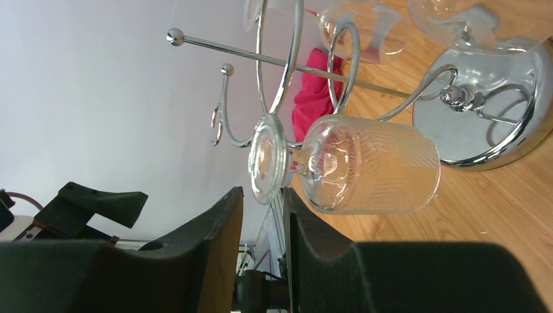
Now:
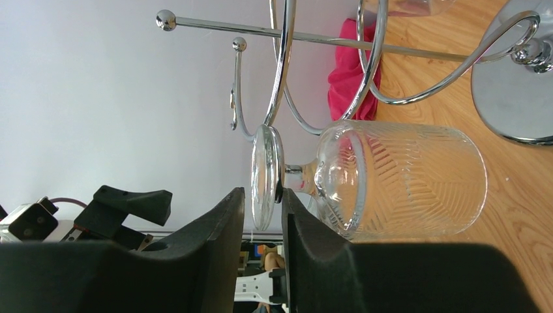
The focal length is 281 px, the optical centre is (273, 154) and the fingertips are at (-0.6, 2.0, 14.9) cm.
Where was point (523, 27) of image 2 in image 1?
[447, 75]
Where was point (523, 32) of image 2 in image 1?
[448, 79]
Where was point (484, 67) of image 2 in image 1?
[422, 104]
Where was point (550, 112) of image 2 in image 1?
[465, 142]
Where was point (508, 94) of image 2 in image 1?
[438, 126]
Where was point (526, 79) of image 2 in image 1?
[451, 116]
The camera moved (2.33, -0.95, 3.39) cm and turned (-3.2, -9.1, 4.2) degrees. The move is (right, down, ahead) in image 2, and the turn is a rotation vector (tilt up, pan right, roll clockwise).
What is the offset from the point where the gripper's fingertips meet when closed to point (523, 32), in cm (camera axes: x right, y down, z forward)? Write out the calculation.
Same point in image 1: (448, 79)
Lens distortion: small
With the camera's turn undone = (448, 79) rotated by (3.2, 9.1, -4.2) degrees = (514, 35)
Parallax in x = 514 - 523 = -9 px, too small to triangulate
Depth: about 22.3 cm
Right of the camera: about 20.0 cm
Down from the camera: about -9.8 cm
Offset = (right, down, depth) - fingertips = (20.0, -9.8, 22.3) - (-0.6, 2.0, 14.9) = (20.6, -11.8, 7.4) cm
If I closed now, would that point be between the fingertips? no
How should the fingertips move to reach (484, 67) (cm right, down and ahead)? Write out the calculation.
Same point in image 1: (422, 104)
Lens distortion: small
With the camera's turn undone = (422, 104) rotated by (3.2, 9.1, -4.2) degrees = (482, 67)
Parallax in x = 482 - 484 = -2 px, too small to triangulate
Depth: about 26.6 cm
Right of the camera: about 20.2 cm
Down from the camera: about -8.4 cm
Offset = (right, down, depth) - fingertips = (20.2, -8.4, 26.6) - (-0.6, 2.0, 14.9) = (20.8, -10.4, 11.7) cm
If I closed now, would that point be between the fingertips? no
